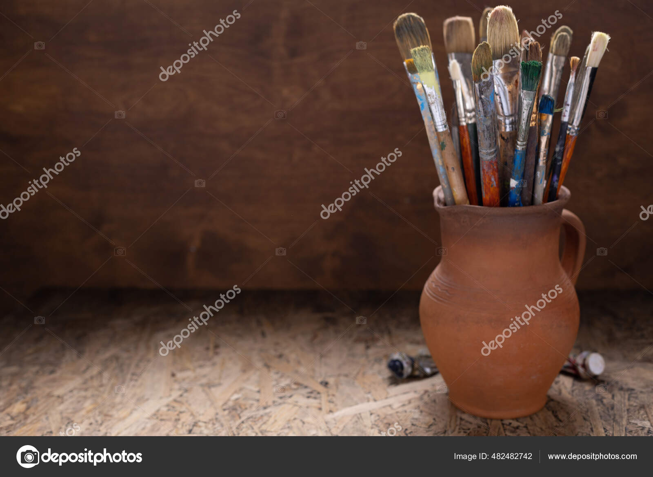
> Would a 30 centimeters slot accommodate the terracotta pottery widthwise?
a. No
b. Yes
b. Yes
> Check the length of the metal ferrule near (486, 119).
a. 4.4 centimeters
b. 6.6 centimeters
b. 6.6 centimeters
> What would you say the width of the metal ferrule near (486, 119) is?
a. 2.9 centimeters
b. 1.6 centimeters
b. 1.6 centimeters
> how wide the bundle of paint brushes is?
a. 11.3 centimeters
b. 17.7 centimeters
b. 17.7 centimeters
> Measure the width of the wooden brush handle near (468, 164) from the image. I need it in cm.
1.0 centimeters.
